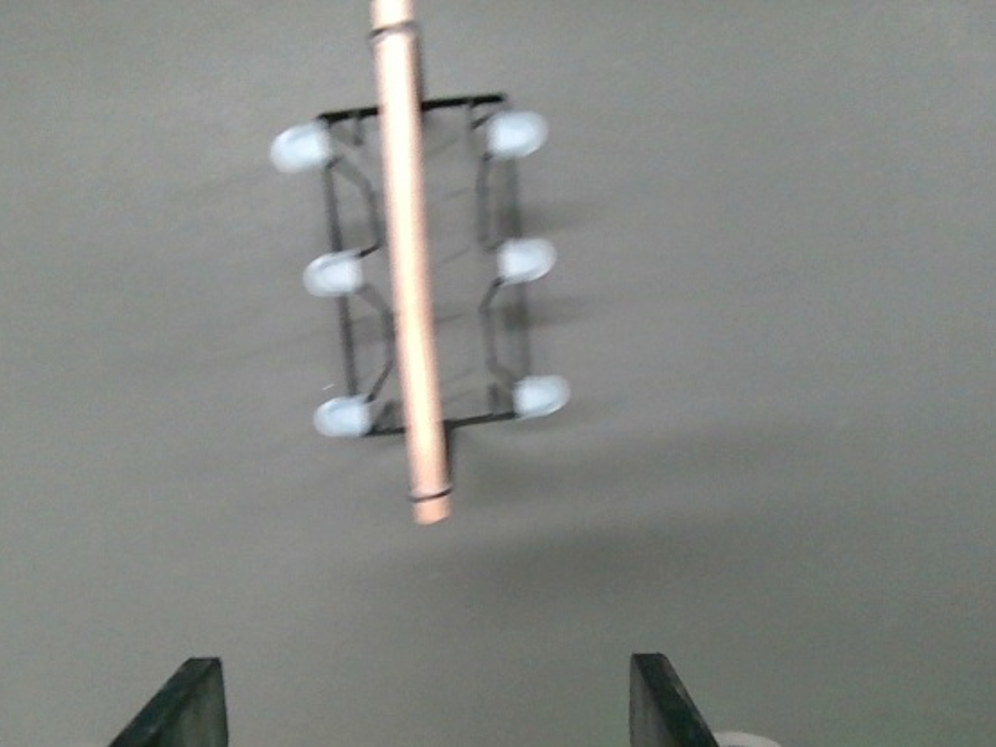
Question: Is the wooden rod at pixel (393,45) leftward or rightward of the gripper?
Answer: left

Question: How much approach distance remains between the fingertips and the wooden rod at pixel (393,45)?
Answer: about 16.8 centimeters

